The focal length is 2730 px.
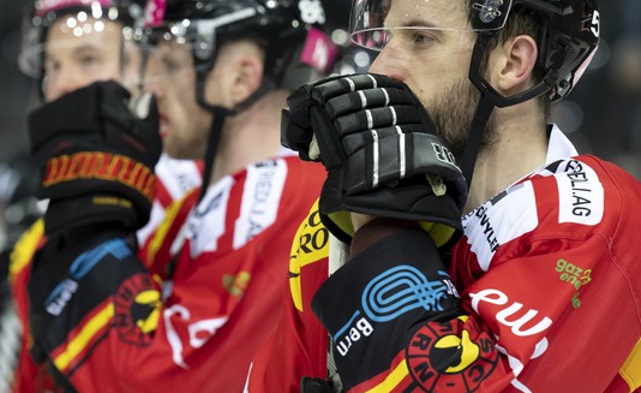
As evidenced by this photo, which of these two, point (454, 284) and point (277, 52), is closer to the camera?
point (454, 284)

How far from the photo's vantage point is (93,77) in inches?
183

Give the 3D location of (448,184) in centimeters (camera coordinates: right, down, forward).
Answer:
(14, -1, 290)

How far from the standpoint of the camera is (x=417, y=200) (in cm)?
281

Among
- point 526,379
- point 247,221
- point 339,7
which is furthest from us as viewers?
point 339,7

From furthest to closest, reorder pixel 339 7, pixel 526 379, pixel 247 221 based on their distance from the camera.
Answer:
pixel 339 7
pixel 247 221
pixel 526 379

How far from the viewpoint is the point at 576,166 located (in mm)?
3040

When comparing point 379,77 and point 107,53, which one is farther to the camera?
point 107,53

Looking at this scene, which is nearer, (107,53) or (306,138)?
(306,138)

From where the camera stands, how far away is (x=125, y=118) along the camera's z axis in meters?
4.16

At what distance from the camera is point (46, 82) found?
4.81 metres

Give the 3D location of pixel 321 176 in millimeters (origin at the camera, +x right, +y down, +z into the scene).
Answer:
(1, -30, 4067)

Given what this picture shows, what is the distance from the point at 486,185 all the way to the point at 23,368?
201cm

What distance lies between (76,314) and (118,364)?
0.13 m

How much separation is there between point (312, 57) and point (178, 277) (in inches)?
21.5

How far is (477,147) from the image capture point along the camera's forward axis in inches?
124

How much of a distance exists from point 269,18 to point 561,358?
1.72 metres

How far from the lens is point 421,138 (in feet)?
9.27

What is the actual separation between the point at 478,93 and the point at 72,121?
118cm

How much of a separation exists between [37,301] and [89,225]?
0.14 m

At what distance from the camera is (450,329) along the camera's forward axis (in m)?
2.76

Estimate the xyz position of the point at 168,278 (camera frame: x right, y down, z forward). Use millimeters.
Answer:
(-240, 129, 4309)

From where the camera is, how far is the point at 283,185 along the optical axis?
13.2 feet
